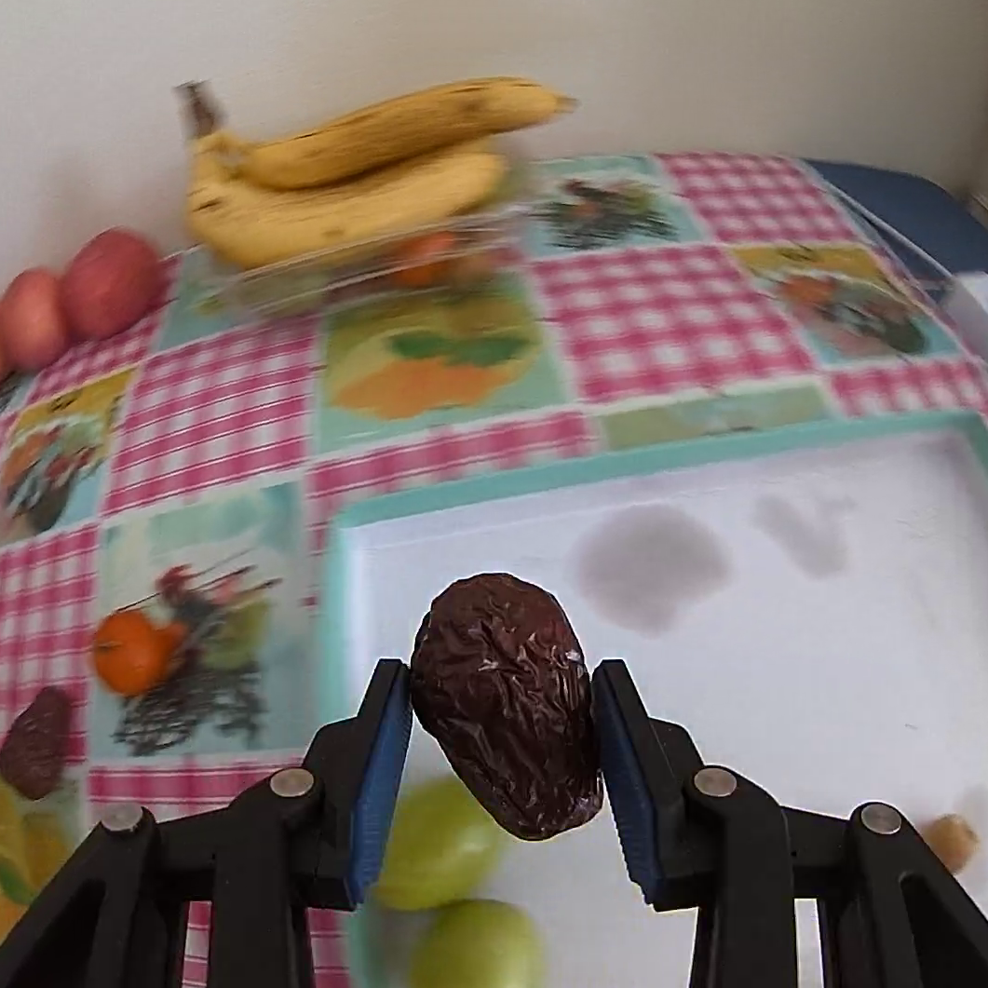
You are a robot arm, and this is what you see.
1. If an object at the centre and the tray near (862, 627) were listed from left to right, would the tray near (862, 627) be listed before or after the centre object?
After.
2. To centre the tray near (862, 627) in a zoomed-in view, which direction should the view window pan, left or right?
Right.
